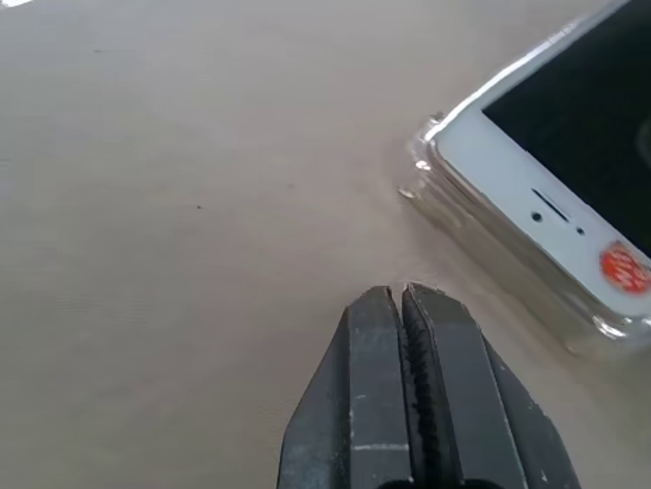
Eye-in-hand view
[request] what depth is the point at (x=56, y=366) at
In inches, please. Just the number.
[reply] 3.7
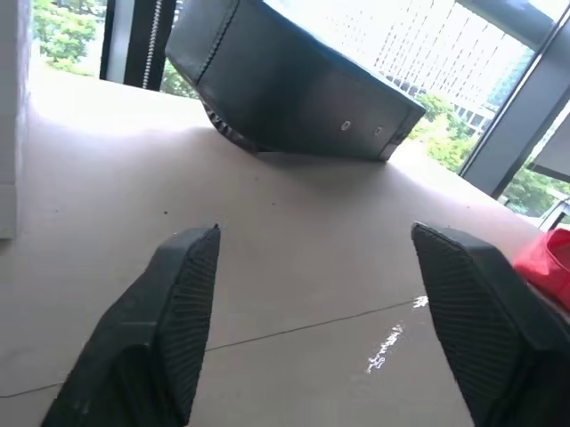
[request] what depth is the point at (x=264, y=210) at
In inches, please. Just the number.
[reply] 12.3
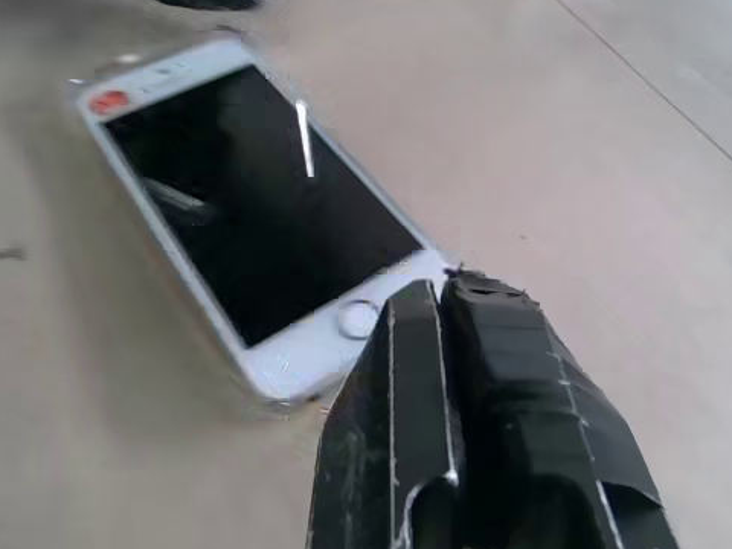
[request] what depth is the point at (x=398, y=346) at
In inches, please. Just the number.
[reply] 2.9
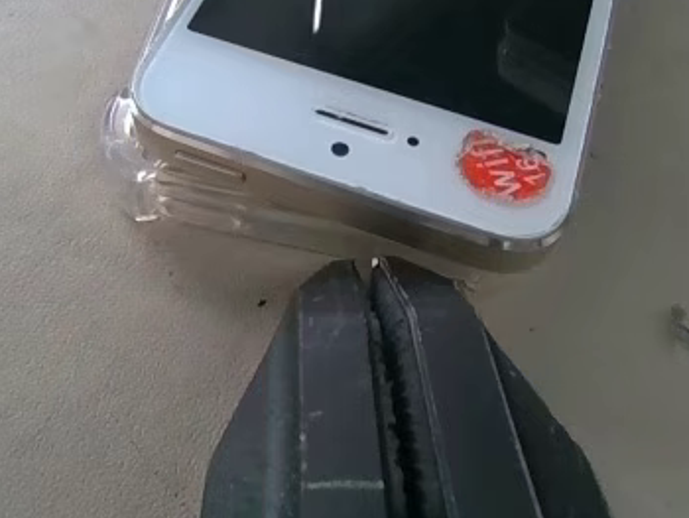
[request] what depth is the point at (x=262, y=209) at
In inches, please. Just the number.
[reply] 4.0
